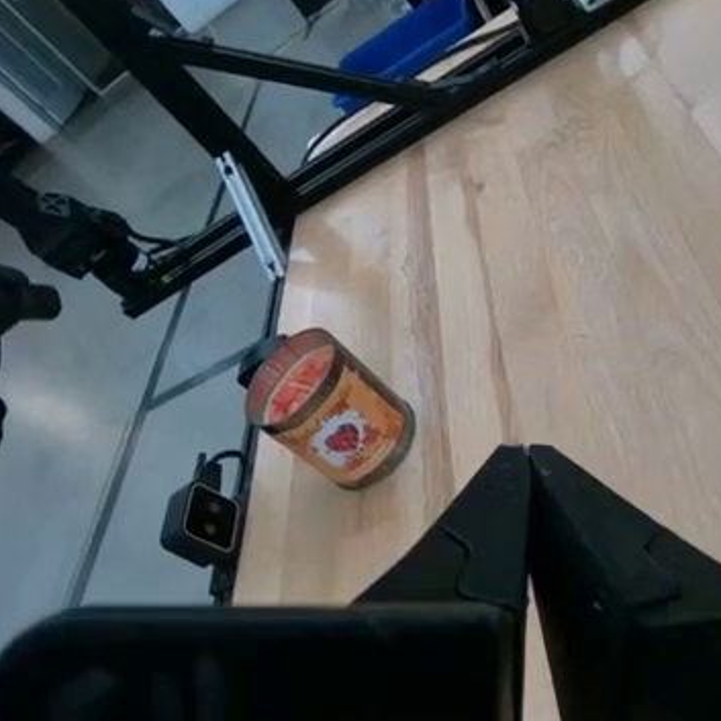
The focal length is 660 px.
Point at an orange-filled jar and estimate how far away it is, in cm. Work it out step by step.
Location: (327, 411)
Edges: (265, 360), (401, 458)
Apparent span = √((401 - 265)² + (458 - 360)²) = 168 px
Physical span ≈ 11.4 cm
Distance = focal length × physical span / apparent span = 660 × 11.4 / 168 = 44.8 cm
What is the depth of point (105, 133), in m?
5.12
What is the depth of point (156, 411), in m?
2.57
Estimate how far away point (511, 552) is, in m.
0.07
